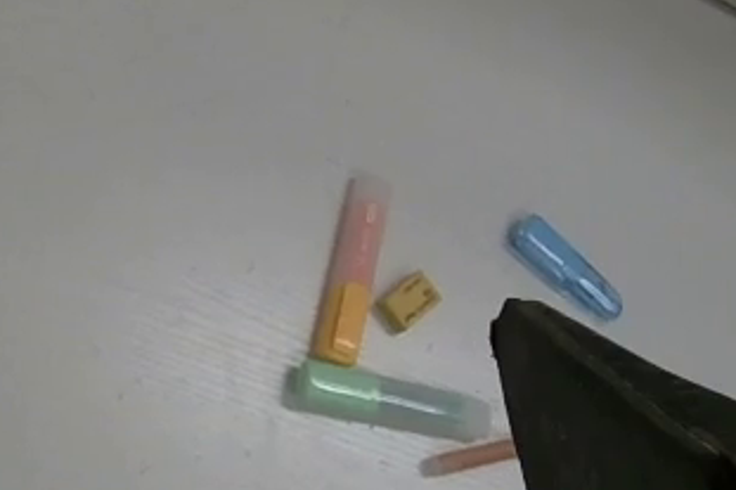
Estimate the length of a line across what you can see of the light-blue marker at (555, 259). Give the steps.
Actual size ≈ 9.0 cm
Edge pixels: (510, 222), (619, 314)
Size in the image = √((619 - 510)² + (314 - 222)²) = 143 px
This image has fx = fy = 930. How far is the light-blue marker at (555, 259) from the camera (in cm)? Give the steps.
Distance = focal length × actual size / size in the image = 930 × 9.0 / 143 = 58.5 cm
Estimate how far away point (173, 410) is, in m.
0.479
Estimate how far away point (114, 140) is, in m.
0.519
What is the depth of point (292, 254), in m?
0.530
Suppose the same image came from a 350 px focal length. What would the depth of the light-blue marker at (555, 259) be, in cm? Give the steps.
Distance = focal length × actual size / size in the image = 350 × 9.0 / 143 = 22.0 cm
